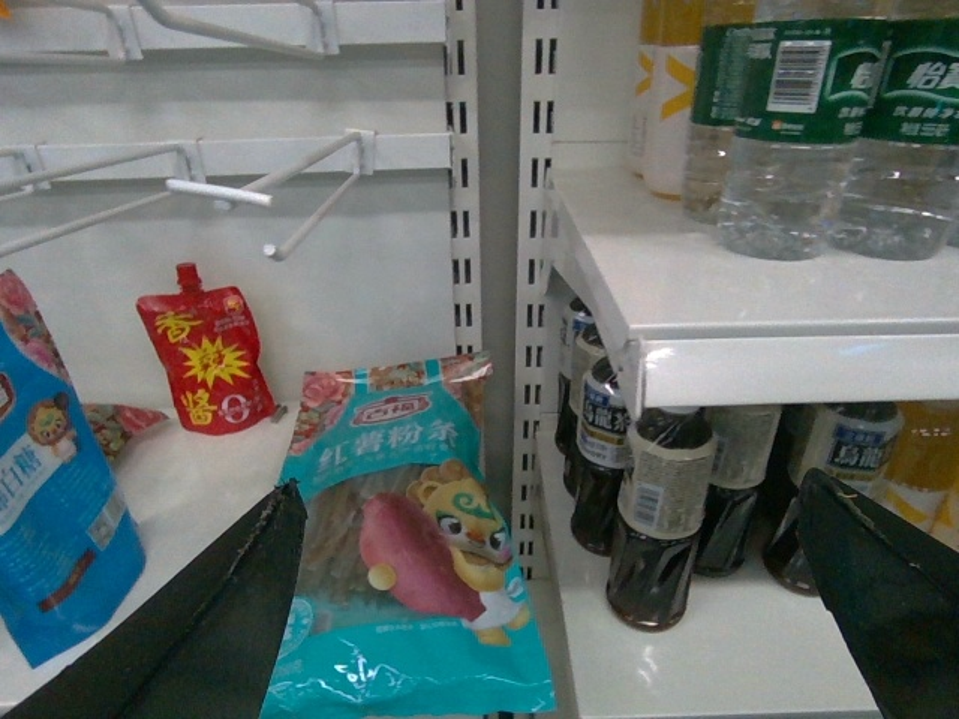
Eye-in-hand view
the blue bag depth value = 0.39 meters
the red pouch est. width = 0.09 meters
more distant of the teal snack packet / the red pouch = The red pouch
